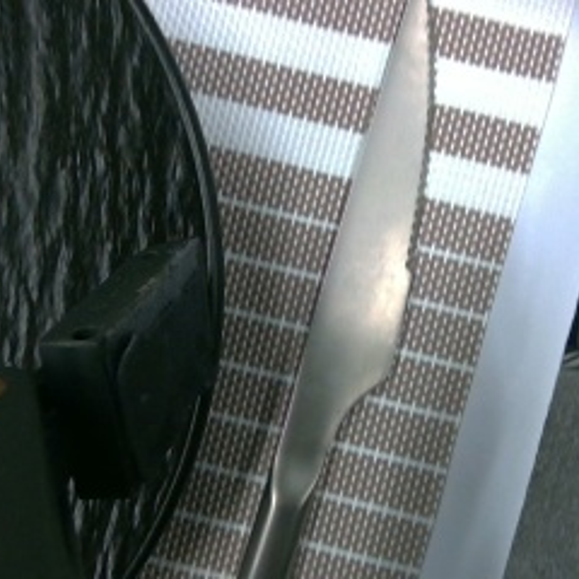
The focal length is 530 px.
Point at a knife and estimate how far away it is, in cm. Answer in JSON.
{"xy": [367, 290], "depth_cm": 12.6}
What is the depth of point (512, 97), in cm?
12.5
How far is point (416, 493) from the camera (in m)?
0.130
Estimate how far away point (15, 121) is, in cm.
11.4
